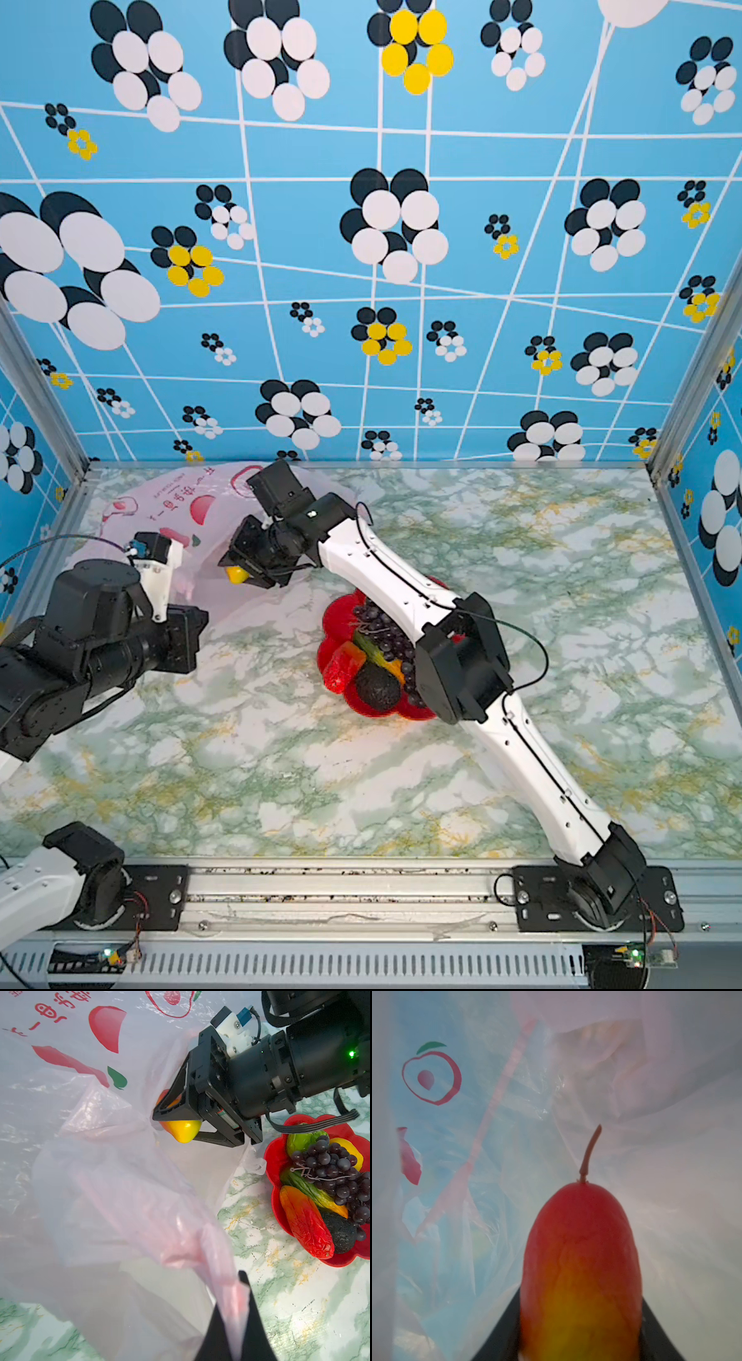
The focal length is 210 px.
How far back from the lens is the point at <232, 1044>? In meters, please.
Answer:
about 0.186 m
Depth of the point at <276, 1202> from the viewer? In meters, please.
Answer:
about 0.305 m
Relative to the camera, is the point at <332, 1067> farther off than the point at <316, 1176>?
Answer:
no
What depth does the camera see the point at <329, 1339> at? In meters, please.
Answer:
about 0.285 m
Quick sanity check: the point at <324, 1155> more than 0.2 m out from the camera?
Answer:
yes
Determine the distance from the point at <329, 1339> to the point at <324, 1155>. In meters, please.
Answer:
about 0.260 m
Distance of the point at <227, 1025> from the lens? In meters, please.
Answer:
about 0.213 m
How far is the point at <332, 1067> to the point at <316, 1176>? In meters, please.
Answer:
about 0.205 m
